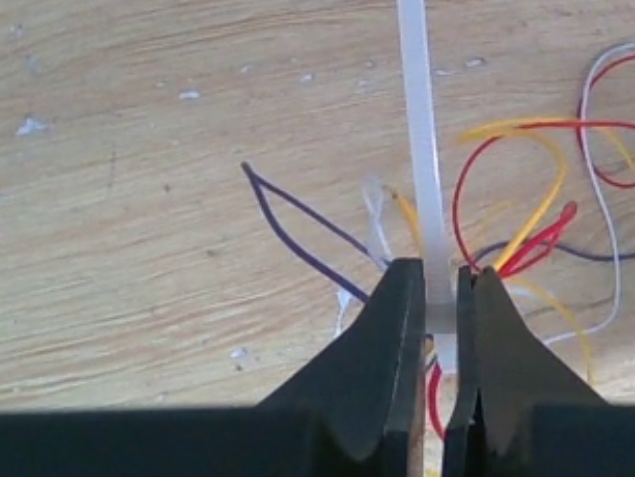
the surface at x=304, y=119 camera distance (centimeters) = 37.0
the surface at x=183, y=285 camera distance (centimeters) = 36.0
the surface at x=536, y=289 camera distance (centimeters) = 36.6
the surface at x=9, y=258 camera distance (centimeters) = 35.9
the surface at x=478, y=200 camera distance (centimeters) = 37.0
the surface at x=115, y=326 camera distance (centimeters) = 35.7
